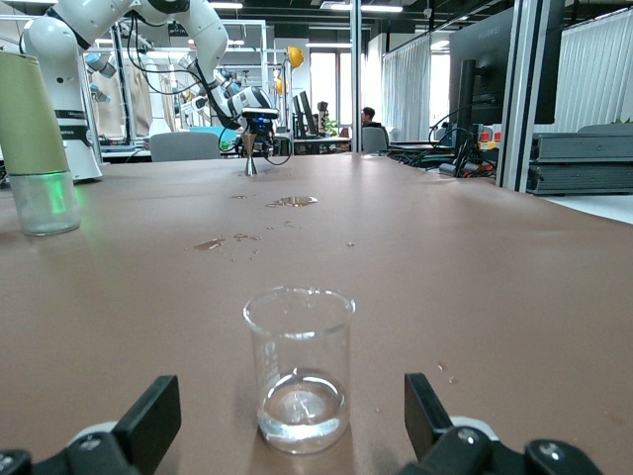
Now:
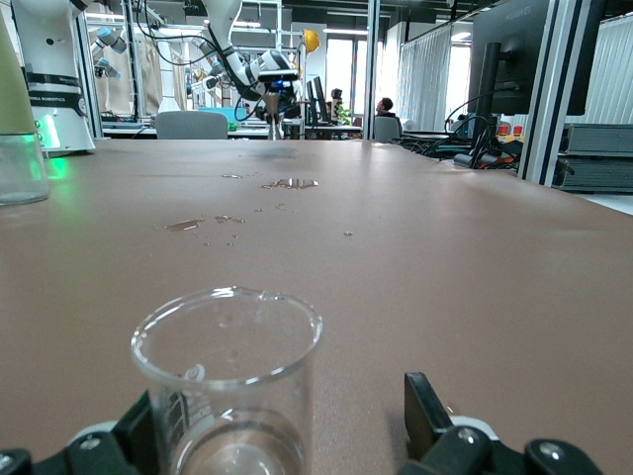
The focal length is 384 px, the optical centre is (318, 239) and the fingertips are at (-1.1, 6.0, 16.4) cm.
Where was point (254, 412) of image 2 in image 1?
[309, 371]
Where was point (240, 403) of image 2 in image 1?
[301, 360]
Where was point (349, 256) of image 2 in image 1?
[354, 264]
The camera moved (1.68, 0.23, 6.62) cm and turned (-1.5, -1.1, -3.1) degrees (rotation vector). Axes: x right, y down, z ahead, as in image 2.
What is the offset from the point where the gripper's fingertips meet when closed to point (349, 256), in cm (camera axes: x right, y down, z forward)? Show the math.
Match in image 1: (354, 264)
Lens distortion: small
Without the rotation = (354, 264) rotated by (1.5, 1.1, 3.1) degrees = (360, 256)
Shift in x = 360 − 349 = 11 px
Pixels from centre = 360 − 318 = 42 px
Depth = (focal length × move right − pixels from centre × move ahead) / shift = (384 × 1.68 − 42 × 6.62) / 11 = (645.12 − 278.04) / 11 = 367.08 / 11 = 33.4 cm
Right of the camera = (x − centre x) × depth / focal length = (349 − 318) × 33.4 / 384 = 2.7 cm
Down from the camera = (y − centre y) × depth / focal length = (256 − 239) × 33.4 / 384 = 1.5 cm
From the fingertips = (right, down, depth) − fingertips = (2.7, 1.5, 33.4) − (-1.1, 6.0, 16.4) = (3.8, -4.5, 17.0) cm
Would closing now pinch that exact spot? no
